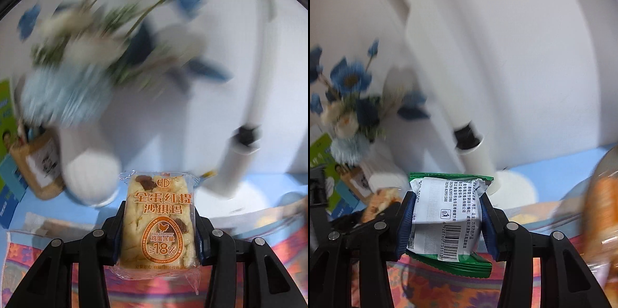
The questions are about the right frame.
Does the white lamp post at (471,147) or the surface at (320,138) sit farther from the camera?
the surface at (320,138)
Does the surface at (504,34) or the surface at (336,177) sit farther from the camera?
the surface at (336,177)
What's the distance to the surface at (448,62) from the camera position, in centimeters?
about 22 cm
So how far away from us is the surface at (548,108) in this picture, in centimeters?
about 24 cm
